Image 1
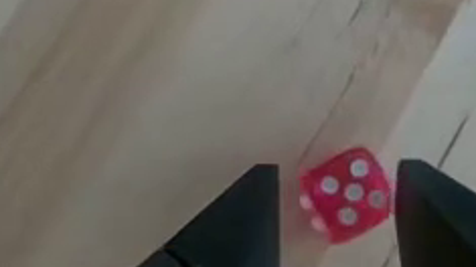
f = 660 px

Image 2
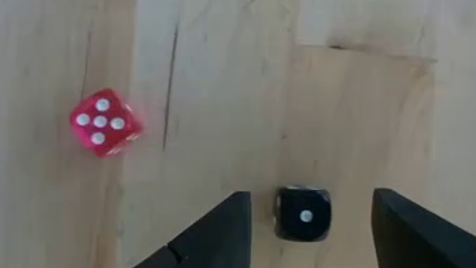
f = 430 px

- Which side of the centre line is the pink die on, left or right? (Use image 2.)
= left
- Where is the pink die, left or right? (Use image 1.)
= right
